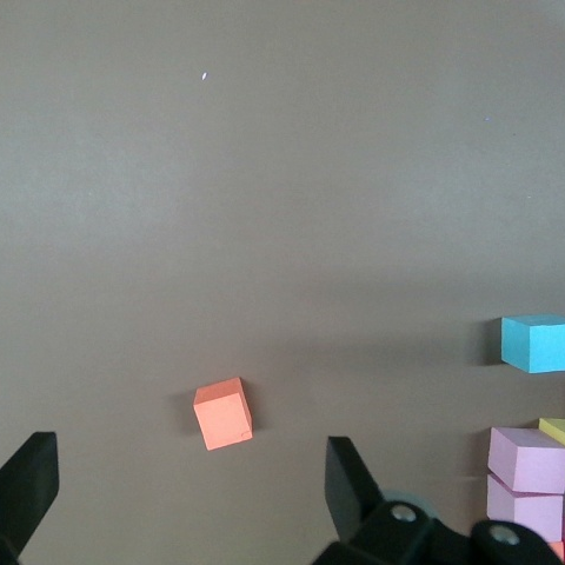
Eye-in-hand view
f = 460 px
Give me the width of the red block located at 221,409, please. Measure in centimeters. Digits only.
6.3
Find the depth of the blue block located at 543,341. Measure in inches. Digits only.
21.3
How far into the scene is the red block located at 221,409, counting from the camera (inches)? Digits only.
22.1
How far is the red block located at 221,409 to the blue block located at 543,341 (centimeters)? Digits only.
39.4
